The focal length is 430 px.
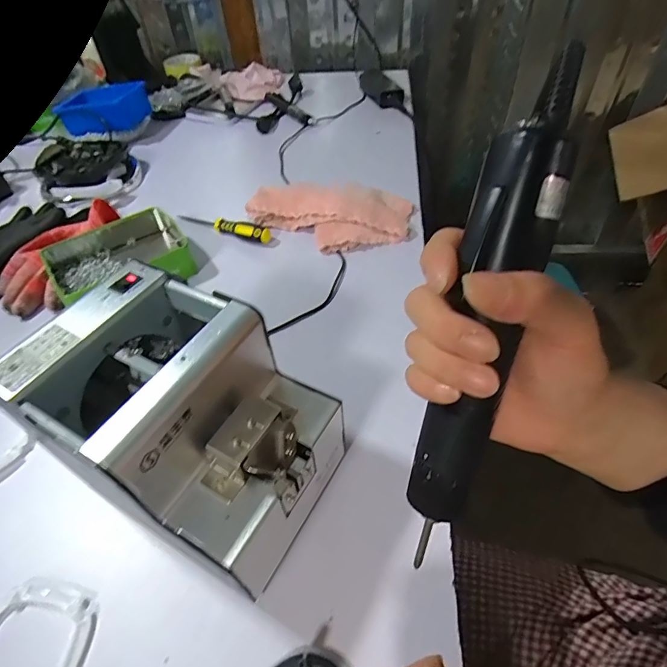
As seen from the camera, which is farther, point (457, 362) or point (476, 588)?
point (476, 588)

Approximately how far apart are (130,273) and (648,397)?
34.4 cm

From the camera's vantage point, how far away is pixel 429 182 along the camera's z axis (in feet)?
3.965

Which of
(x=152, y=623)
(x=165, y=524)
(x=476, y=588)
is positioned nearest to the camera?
(x=165, y=524)

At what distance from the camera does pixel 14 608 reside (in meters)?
0.301

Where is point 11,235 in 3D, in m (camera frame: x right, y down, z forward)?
(-0.415, -0.126, 0.561)

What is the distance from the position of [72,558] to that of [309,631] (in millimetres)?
185

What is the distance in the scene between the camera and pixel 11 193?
0.694 meters

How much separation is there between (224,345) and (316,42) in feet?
3.341

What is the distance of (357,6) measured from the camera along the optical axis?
2.958 ft

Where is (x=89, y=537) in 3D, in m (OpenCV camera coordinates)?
(-0.186, 0.155, 0.331)

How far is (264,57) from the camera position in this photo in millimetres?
1007

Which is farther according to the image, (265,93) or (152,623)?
(265,93)

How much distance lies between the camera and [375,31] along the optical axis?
3.137 ft

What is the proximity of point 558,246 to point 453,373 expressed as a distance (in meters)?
1.237

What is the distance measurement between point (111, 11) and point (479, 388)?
1015 millimetres

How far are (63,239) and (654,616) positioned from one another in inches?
29.08

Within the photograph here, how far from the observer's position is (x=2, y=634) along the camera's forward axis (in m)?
0.293

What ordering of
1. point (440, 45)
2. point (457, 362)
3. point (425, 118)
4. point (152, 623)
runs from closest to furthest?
point (457, 362), point (152, 623), point (440, 45), point (425, 118)

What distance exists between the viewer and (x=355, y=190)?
566mm

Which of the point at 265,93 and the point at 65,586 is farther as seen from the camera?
the point at 265,93

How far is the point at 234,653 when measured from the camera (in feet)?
0.914

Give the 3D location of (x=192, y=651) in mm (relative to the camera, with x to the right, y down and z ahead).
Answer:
(-91, 204, 280)
